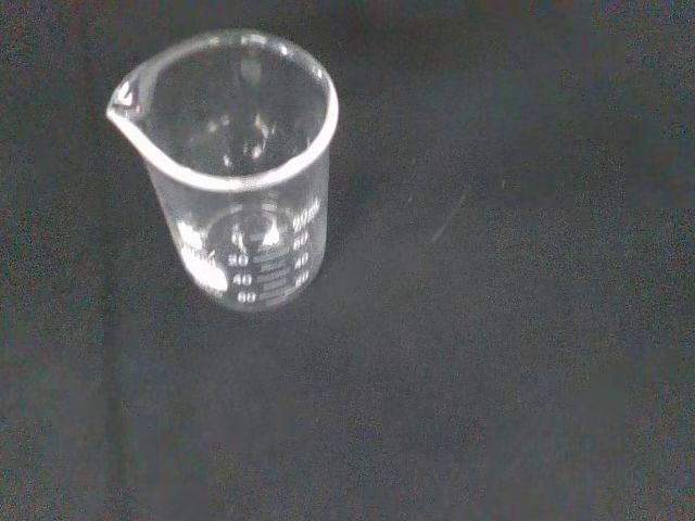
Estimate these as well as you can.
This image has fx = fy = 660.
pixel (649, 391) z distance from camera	23 cm
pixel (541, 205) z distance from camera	26 cm
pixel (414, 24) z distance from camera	31 cm
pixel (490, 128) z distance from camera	28 cm
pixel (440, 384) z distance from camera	23 cm
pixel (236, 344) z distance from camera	23 cm
